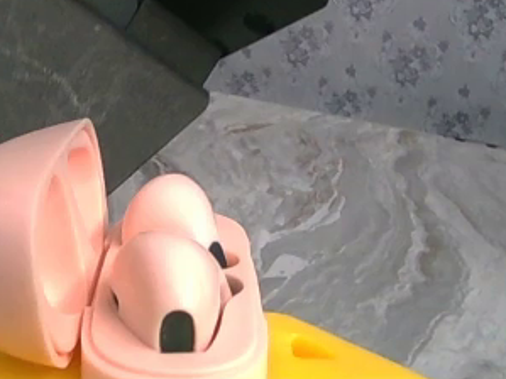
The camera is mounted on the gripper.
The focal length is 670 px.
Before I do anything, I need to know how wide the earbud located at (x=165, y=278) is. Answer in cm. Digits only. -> 1.2
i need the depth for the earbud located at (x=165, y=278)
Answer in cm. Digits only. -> 6.8
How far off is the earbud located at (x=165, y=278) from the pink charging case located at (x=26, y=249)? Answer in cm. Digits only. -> 1.5
